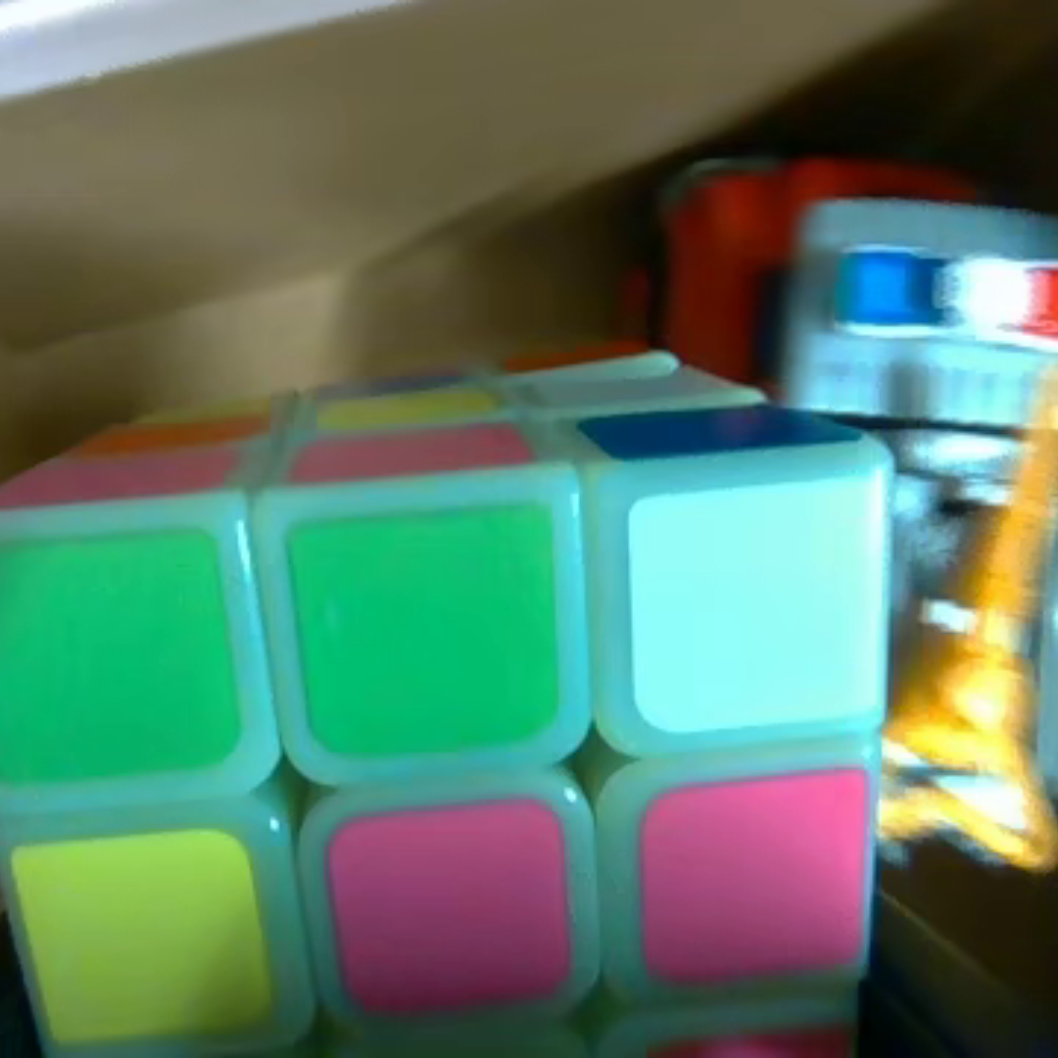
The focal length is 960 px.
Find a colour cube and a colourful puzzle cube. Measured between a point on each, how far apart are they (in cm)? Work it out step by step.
Colour cube: pixel (312, 606), depth ~ 5.6 cm
Colourful puzzle cube: pixel (448, 865), depth ~ 6.1 cm
Difference in the image plane ~ 1.9 cm
Depth difference = 6.1 - 5.6 = 0.5 cm
Straight-line distance = sqrt(difference in the image plane**2 + depth difference**2) = sqrt(1.9**2 + 0.5**2) = 2.0 cm
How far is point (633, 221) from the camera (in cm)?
18.8
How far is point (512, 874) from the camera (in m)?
0.06
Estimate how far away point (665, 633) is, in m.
0.06
